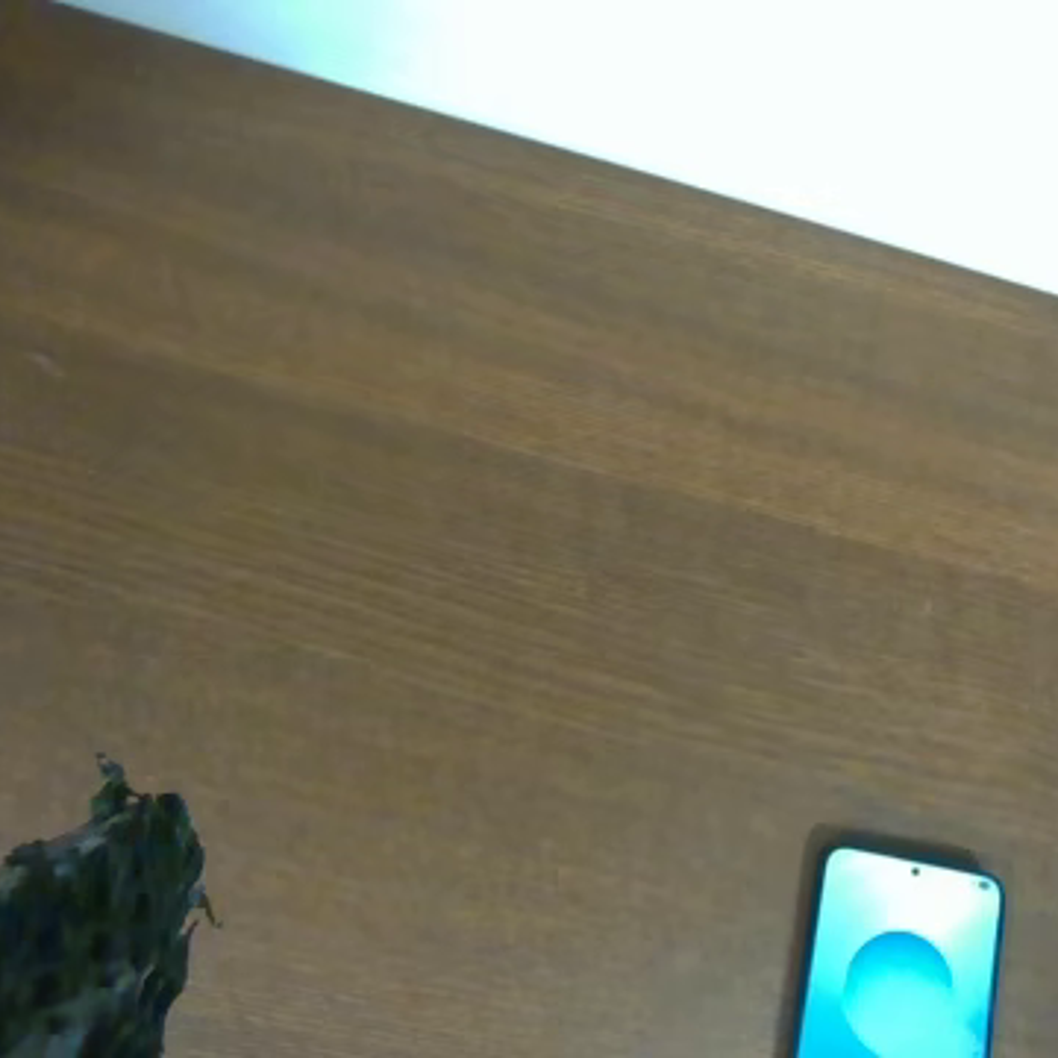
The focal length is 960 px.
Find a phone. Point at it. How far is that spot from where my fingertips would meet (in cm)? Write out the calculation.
Where the fingertips would meet: at (644, 868), depth ≈ 9.5 cm
Phone: at (897, 974), depth ≈ 36.5 cm
Ahead = object depth − fingertip depth = 36.5 − 9.5 = 27.0 cm
Right of the fingertips ≈ 9.4 cm
Down from the fingertips ≈ 13.7 cm
Distance = √(ahead² + right² + down²) = √(27.0² + 9.4² + 13.7²) = 31.7 cm
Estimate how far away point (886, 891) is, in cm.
37.2
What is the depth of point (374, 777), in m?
0.36
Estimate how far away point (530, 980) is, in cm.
35.4
